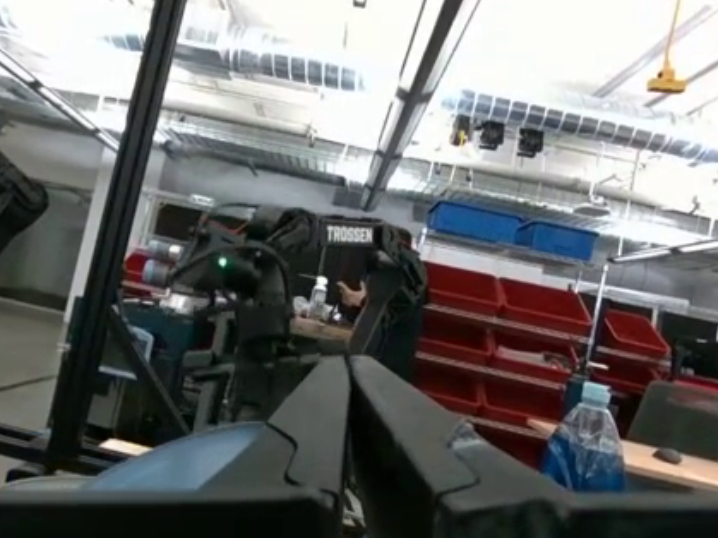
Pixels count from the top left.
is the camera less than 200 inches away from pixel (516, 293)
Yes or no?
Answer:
Yes
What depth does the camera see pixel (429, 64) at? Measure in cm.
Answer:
Around 296.9 centimeters
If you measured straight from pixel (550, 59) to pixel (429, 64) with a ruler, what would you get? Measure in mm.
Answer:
Around 1352 millimeters
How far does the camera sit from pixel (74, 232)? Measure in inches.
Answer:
Around 195.1 inches
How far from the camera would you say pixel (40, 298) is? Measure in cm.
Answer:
Around 490.0 centimeters
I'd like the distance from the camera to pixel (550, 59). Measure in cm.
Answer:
Around 390.7 centimeters
